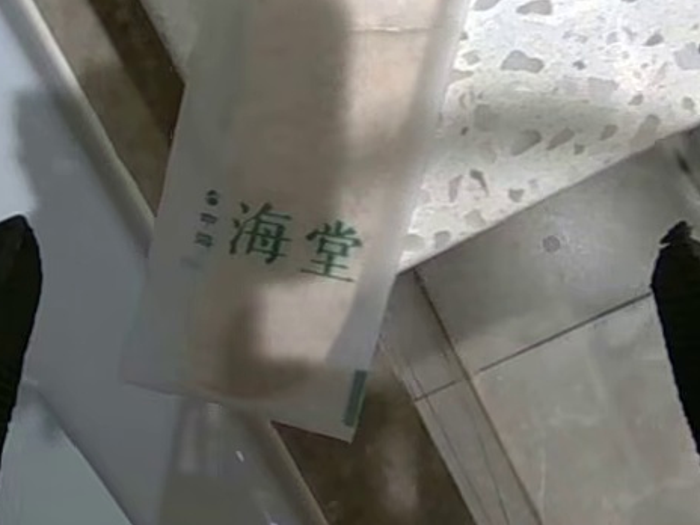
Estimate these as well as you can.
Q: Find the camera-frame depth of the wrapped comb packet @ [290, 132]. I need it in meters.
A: approximately 0.15 meters
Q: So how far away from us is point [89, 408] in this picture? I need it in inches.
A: approximately 16 inches
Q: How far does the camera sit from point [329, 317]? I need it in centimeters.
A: approximately 15 centimeters
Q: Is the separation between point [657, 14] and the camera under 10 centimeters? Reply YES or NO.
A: NO
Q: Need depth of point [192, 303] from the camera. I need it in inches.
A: approximately 6 inches
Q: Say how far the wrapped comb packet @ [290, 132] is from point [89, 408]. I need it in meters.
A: approximately 0.29 meters
